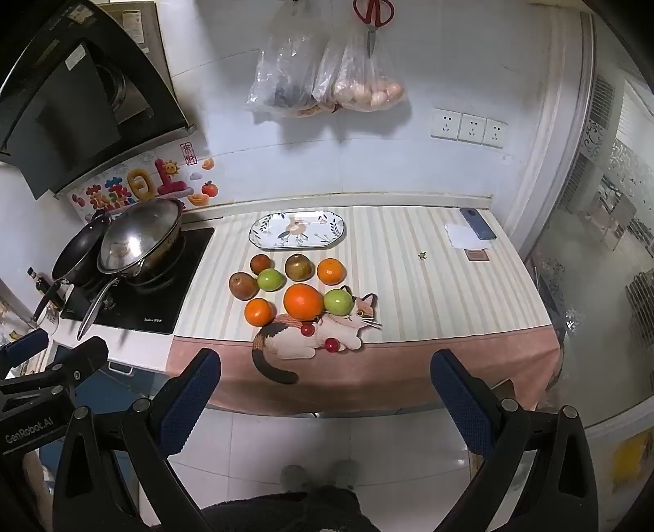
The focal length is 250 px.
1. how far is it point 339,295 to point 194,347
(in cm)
36.2 cm
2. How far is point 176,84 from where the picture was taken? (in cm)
45.8 cm
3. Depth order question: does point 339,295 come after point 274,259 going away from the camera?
No
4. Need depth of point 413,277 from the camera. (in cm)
61.1 cm
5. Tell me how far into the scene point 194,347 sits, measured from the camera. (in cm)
52.4 cm
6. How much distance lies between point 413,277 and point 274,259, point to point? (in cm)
37.0 cm
